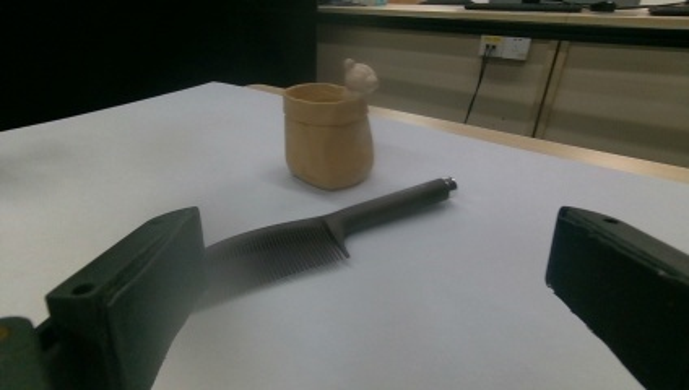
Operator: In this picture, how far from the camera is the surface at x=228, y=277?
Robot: 0.223 metres.
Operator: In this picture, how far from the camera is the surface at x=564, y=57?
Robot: 1.208 metres.
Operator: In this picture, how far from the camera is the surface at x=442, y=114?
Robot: 1.551 metres.
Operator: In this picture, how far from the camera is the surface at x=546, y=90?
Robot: 1.281 metres.
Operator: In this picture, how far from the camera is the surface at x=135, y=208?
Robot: 0.293 metres.
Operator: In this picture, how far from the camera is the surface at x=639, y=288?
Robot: 0.065 metres.
